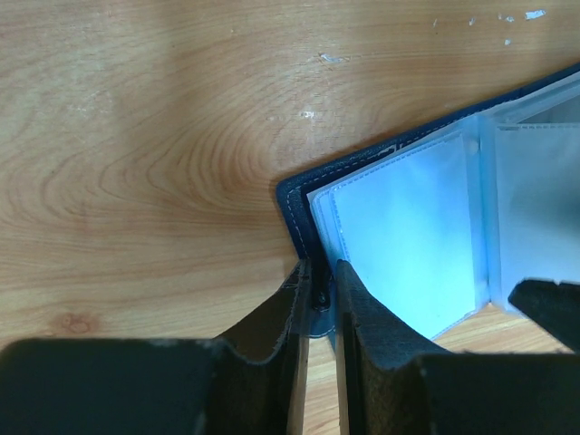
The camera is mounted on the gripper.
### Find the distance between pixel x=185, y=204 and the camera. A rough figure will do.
Looks like 13 cm.

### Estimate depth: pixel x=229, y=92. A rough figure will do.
It's roughly 12 cm from the lens.

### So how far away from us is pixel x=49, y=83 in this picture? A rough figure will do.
Approximately 11 cm.

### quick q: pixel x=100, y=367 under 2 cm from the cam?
No

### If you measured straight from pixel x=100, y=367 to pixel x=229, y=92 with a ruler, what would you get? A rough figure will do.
Somewhere around 10 cm.

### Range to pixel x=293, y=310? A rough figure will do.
Depth: 9 cm.

